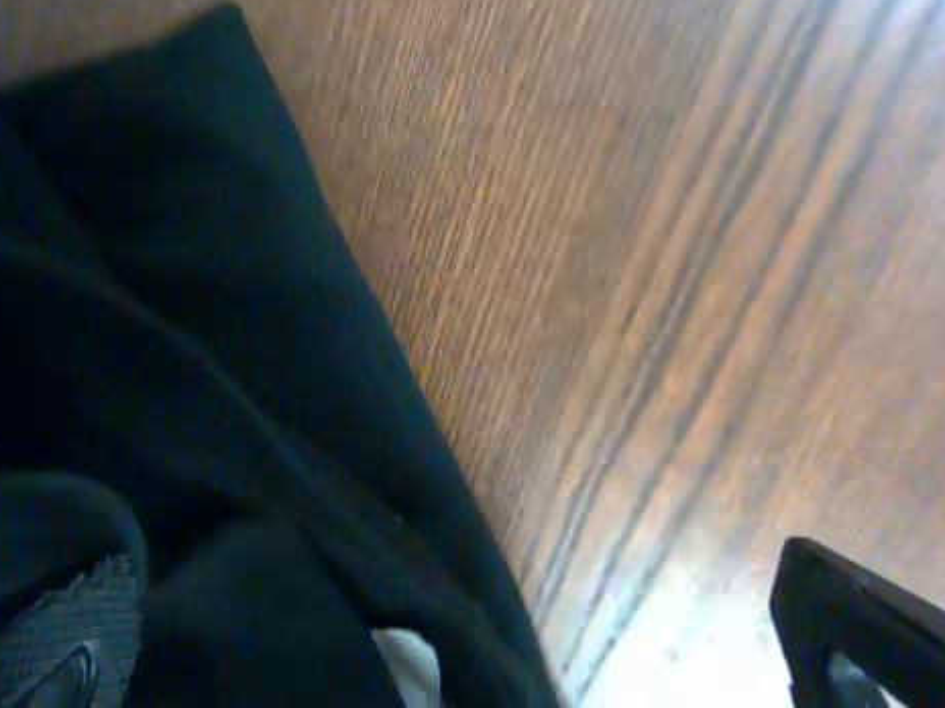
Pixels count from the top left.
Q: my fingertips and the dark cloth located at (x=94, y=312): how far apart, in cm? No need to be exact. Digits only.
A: 10
